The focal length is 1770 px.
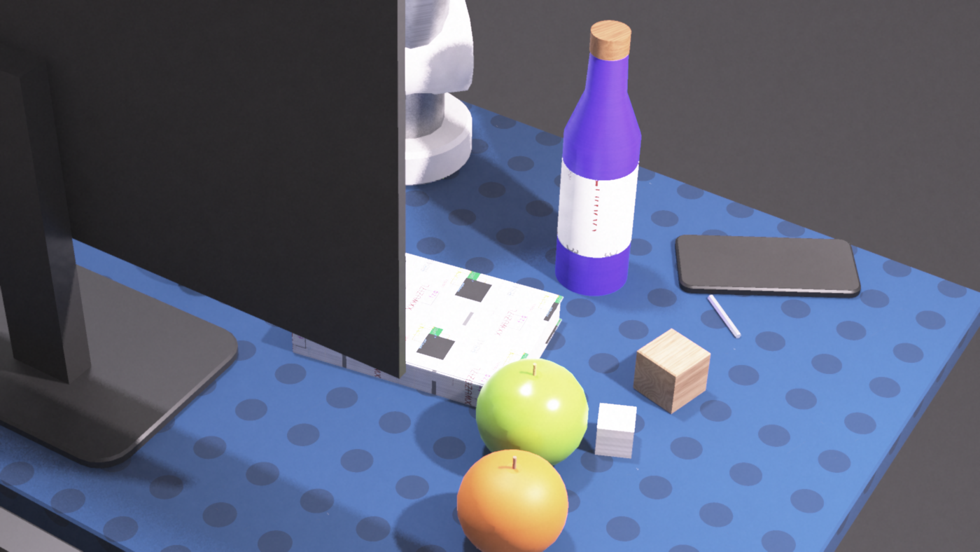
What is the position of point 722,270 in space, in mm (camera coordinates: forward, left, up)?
(1456, -191, 5)

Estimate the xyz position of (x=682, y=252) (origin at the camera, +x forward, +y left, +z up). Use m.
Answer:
(1.473, -0.161, 0.020)

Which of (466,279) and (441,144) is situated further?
(441,144)

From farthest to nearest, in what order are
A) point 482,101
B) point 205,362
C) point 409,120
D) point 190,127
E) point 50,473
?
point 482,101
point 409,120
point 205,362
point 50,473
point 190,127

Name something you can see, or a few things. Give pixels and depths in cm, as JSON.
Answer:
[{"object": "bottle", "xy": [599, 171], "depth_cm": 136.1}, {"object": "cube", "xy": [615, 431], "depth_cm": 127.7}]

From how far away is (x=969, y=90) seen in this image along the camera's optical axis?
9.829 feet

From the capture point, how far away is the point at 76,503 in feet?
4.074

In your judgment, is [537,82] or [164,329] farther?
[537,82]

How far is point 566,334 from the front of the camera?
1.399 meters

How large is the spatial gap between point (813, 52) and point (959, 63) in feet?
0.828

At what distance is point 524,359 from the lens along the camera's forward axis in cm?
127.0

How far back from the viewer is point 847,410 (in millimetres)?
1339

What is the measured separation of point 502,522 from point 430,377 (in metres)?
0.192

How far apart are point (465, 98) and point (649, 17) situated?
0.430 m

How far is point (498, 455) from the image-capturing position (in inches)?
47.10

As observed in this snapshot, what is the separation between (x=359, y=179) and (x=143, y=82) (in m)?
0.167

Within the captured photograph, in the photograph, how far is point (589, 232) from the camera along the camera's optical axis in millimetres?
1398

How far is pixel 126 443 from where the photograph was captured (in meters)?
1.275
